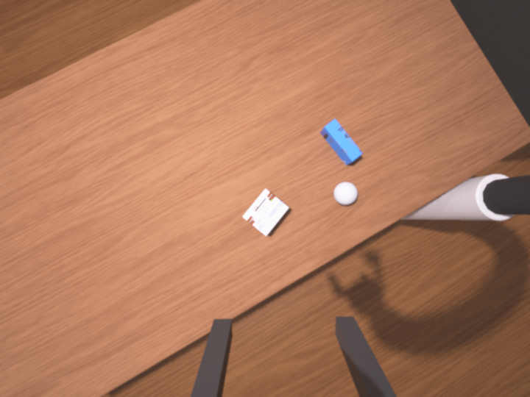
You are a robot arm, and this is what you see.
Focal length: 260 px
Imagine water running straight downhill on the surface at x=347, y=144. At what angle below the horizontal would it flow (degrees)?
0

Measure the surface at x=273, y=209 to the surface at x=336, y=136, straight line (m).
0.178

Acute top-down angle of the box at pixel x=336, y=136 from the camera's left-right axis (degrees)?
52

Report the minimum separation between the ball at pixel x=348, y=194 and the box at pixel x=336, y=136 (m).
0.037

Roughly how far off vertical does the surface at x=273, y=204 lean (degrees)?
90

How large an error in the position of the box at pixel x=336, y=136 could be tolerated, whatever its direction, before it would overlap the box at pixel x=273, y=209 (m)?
0.145

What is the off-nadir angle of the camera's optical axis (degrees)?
5

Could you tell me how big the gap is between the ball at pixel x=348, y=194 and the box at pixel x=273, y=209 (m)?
0.090

